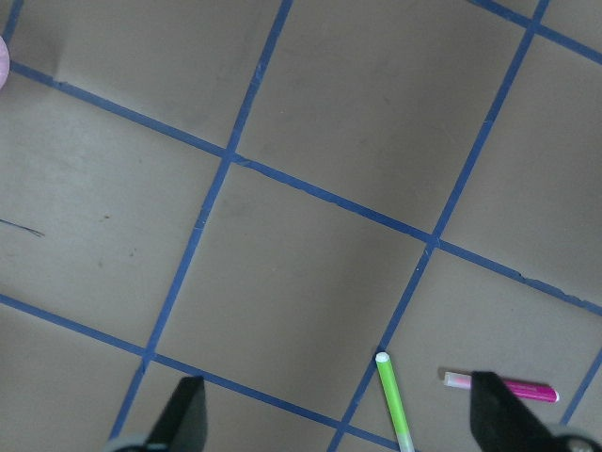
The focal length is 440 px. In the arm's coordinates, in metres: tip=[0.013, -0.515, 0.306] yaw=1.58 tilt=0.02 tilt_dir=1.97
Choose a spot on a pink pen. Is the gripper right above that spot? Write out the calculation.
Pink pen: pixel (542, 393)
Spot straight below the gripper: (309, 249)
Offset right in the picture ≈ 0.264 m
Offset up in the picture ≈ -0.172 m
Picture right, in the arm's axes = (cos(yaw), sin(yaw)) = (cos(1.58), sin(1.58)) = (-0.009, 1.000)
Picture up, in the arm's axes = (-sin(yaw), cos(yaw)) = (-1.000, -0.009)
Move = offset right · picture right + offset up · picture up = 0.264 · (-0.009, 1.000) + (-0.172) · (-1.000, -0.009) = (0.170, 0.266) m
Target = tip + move = (0.013, -0.515) + (0.170, 0.266) = (0.183, -0.249) m
Length of the move = √(0.170² + 0.266²) = 0.316 m
Lined up (within 0.02 m)? 0.316 ≥ 0.02, so no
